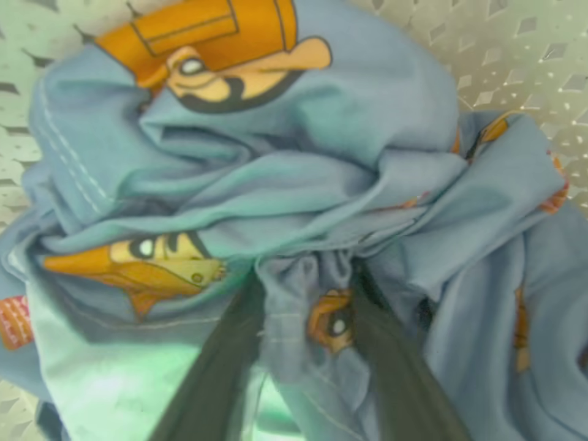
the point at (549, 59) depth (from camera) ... 12.6 cm
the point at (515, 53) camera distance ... 12.7 cm
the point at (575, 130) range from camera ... 13.5 cm
